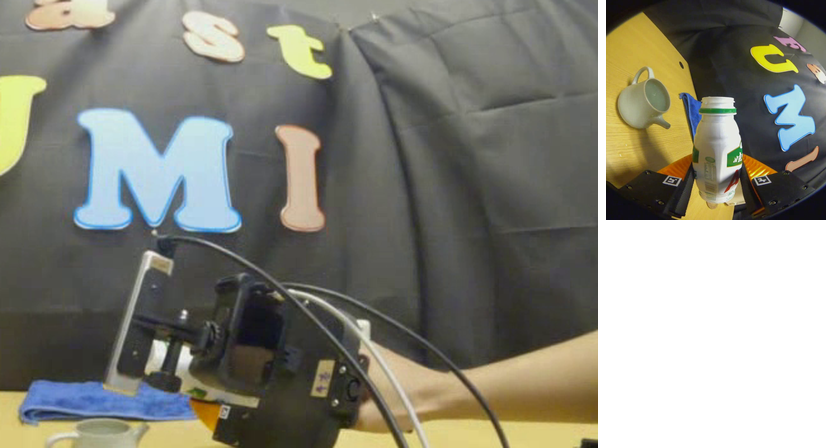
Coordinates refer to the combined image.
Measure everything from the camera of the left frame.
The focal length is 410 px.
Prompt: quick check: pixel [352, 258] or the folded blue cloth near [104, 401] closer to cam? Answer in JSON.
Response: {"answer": "folded blue cloth near [104, 401]"}

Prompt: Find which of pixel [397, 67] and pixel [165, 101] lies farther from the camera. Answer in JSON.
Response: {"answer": "pixel [397, 67]"}

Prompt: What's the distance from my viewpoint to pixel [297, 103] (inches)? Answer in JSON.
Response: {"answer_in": 47.8}

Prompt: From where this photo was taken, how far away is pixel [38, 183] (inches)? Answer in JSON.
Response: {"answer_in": 28.6}

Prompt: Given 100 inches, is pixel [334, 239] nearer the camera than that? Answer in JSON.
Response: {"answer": true}

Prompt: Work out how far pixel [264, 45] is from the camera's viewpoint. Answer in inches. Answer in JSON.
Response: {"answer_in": 49.2}

